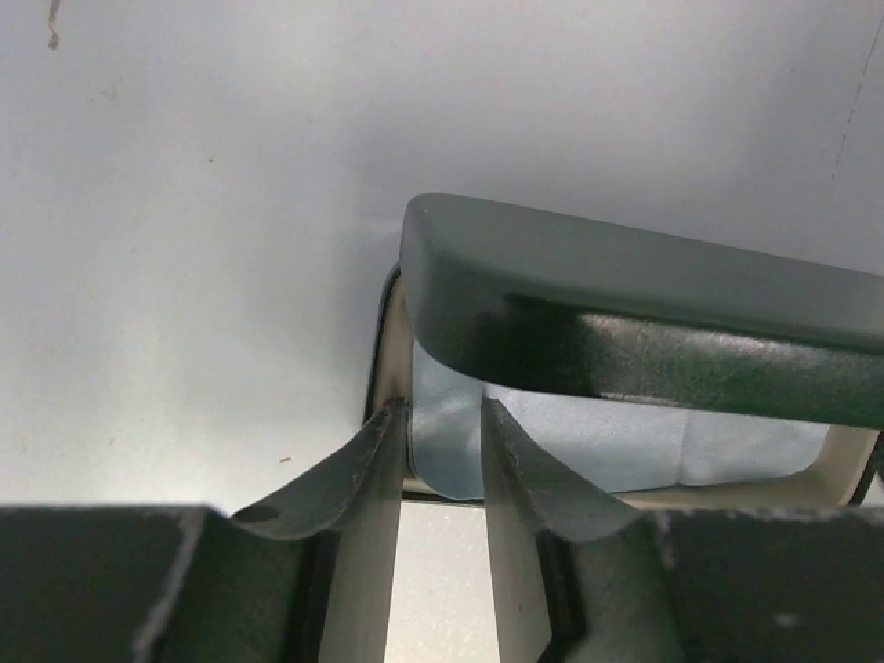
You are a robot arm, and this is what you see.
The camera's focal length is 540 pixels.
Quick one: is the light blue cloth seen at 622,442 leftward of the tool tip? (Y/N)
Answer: N
